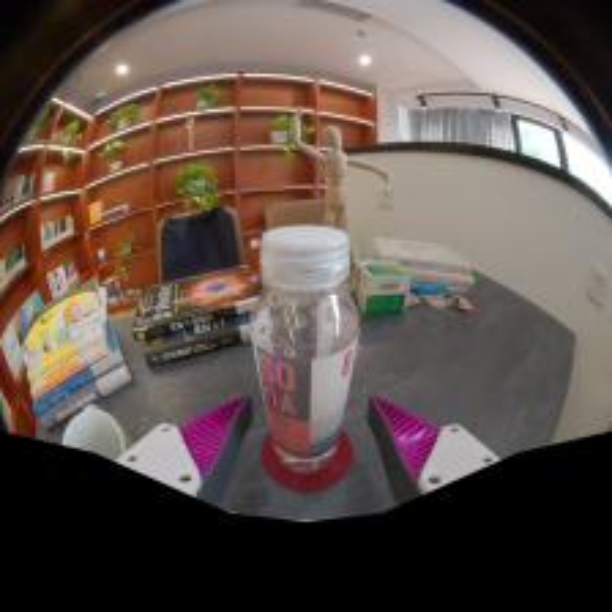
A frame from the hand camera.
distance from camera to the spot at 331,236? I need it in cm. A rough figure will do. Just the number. 10
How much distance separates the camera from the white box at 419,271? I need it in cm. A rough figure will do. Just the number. 47
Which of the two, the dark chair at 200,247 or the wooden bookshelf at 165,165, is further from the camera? wooden bookshelf
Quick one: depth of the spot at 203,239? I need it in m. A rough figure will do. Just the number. 0.85
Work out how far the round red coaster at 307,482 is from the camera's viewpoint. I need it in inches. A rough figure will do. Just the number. 6
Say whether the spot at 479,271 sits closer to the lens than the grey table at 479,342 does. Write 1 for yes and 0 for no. 0
